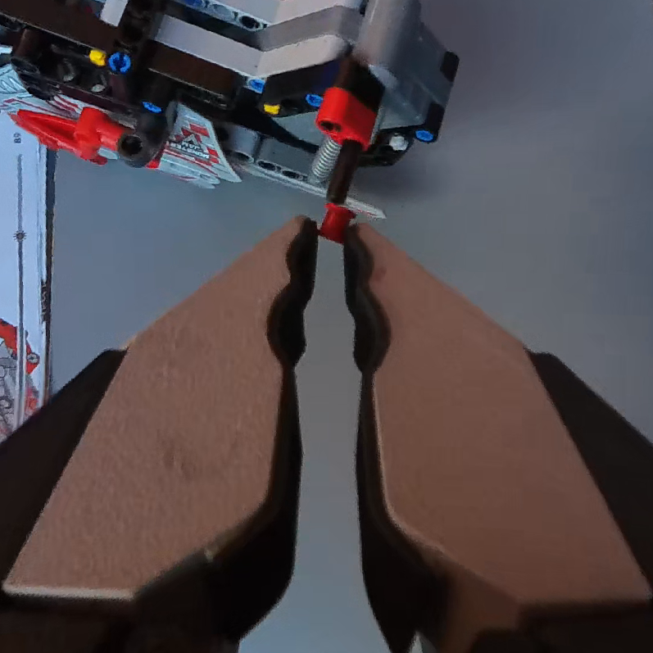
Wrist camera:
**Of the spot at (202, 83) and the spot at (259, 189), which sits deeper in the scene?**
the spot at (259, 189)

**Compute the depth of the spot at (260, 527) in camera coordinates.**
7.2 cm

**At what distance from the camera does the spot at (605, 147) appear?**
24.5 cm

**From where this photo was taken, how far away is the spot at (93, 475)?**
7.8 cm

